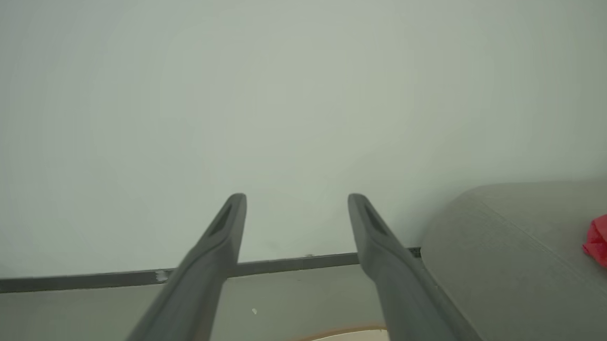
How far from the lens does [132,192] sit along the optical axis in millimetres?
526

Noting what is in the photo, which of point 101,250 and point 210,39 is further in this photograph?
point 101,250

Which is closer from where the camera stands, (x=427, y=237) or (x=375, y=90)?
(x=375, y=90)

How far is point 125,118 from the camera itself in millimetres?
454

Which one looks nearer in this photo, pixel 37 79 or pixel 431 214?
pixel 37 79

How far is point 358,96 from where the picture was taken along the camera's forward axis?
0.519 m

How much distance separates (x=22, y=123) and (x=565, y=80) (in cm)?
115.1

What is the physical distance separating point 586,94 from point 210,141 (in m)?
0.940

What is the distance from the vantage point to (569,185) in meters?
0.570

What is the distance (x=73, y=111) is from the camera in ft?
1.409

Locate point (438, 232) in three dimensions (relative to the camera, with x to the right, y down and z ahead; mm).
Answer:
(321, 149, 614)

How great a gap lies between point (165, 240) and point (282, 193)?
296 mm

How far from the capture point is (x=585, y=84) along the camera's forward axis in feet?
2.008

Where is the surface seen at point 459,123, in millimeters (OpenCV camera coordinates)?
(367, -109, 600)

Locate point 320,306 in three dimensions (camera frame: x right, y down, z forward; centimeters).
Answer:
(4.3, 33.6, 64.1)

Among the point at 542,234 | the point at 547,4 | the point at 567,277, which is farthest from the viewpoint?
the point at 547,4

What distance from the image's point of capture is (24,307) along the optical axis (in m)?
0.547

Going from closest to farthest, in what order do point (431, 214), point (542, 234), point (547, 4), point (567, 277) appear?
point (567, 277), point (542, 234), point (547, 4), point (431, 214)

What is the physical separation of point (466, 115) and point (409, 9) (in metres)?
0.284

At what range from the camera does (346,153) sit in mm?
581

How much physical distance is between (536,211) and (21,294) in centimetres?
113.5

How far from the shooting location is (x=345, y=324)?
0.605m

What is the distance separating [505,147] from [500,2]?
359mm
